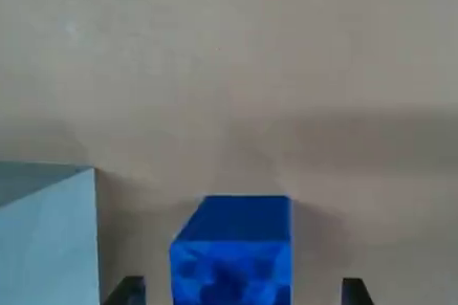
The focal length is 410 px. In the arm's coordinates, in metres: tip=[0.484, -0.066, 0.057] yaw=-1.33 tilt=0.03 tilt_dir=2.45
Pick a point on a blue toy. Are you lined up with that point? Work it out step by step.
Blue toy: pixel (231, 280)
Spot straight below the gripper: (245, 289)
Error right in the image ≈ -0.004 m
Error up in the image ≈ 0.009 m
Image right, in the arm's axes = (cos(yaw), sin(yaw)) = (cos(-1.33), sin(-1.33)) = (0.238, -0.971)
Image up, in the arm's axes = (-sin(yaw), cos(yaw)) = (0.971, 0.238)
Move = error right × image right + error up × image up = -0.004 × (0.238, -0.971) + 0.009 × (0.971, 0.238) = (0.008, 0.006) m
Goal = tip + move = (0.484, -0.066) + (0.008, 0.006) = (0.492, -0.060) m
Length of the move = √(0.008² + 0.006²) = 0.010 m
Lined up (within 0.02 m)? 0.010 < 0.02, so yes
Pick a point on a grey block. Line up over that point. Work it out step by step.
Grey block: pixel (15, 236)
Spot straight below the gripper: (245, 289)
Error right in the image ≈ -0.088 m
Error up in the image ≈ 0.022 m
Image right, in the arm's axes = (cos(yaw), sin(yaw)) = (cos(-1.33), sin(-1.33)) = (0.238, -0.971)
Image up, in the arm's axes = (-sin(yaw), cos(yaw)) = (0.971, 0.238)
Move = error right × image right + error up × image up = -0.088 × (0.238, -0.971) + 0.022 × (0.971, 0.238) = (0.000, 0.091) m
Goal = tip + move = (0.484, -0.066) + (0.000, 0.091) = (0.484, 0.025) m
Length of the move = √(0.000² + 0.091²) = 0.091 m
Lined up already (within 0.02 m)? 0.091 ≥ 0.02, so no
